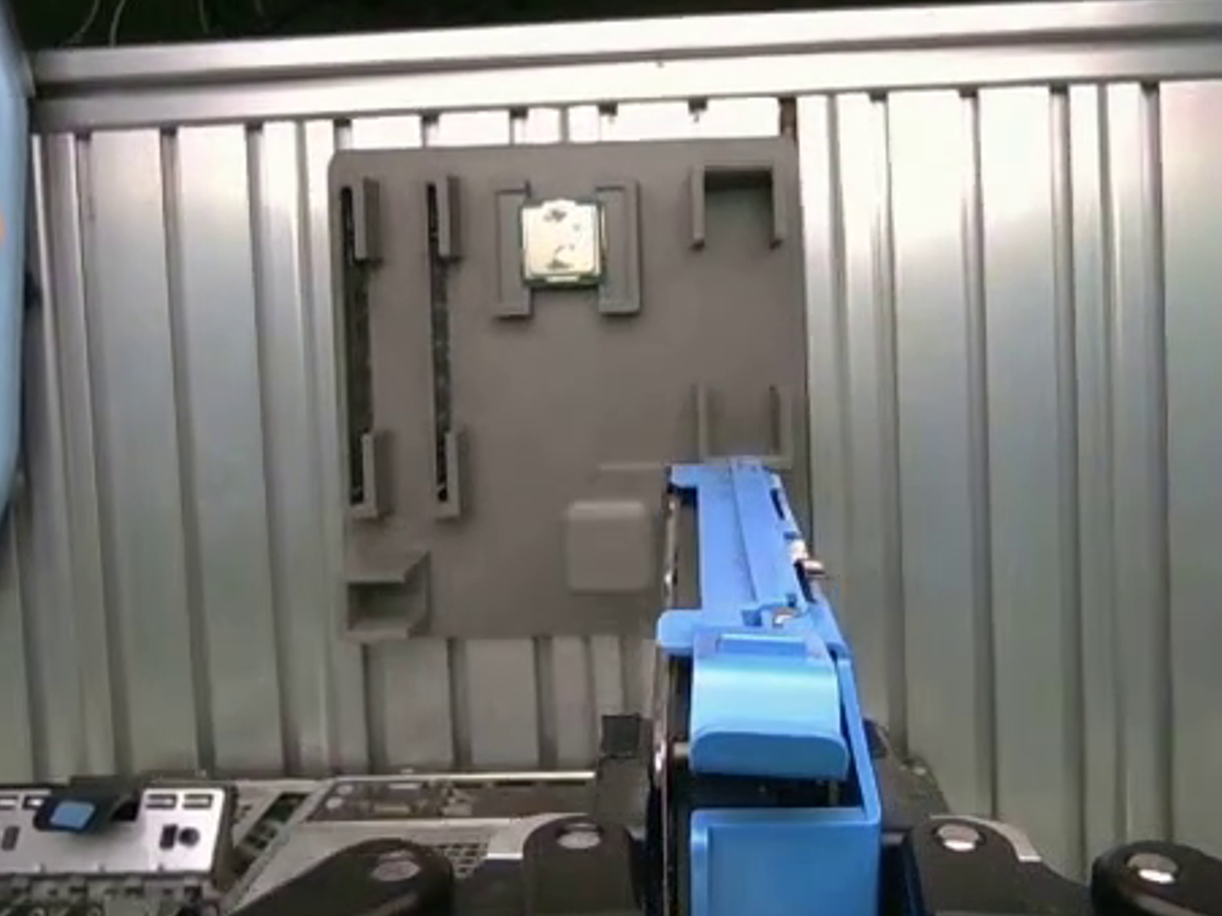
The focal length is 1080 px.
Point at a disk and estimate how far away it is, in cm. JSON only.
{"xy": [743, 592], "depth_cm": 16.3}
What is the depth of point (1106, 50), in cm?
47.3
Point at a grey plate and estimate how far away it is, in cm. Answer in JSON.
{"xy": [497, 445], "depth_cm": 47.8}
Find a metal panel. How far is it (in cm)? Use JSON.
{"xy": [117, 825], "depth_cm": 36.2}
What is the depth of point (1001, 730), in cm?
48.4
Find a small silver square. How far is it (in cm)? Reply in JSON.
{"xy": [559, 237], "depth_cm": 46.1}
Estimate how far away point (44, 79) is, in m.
0.482
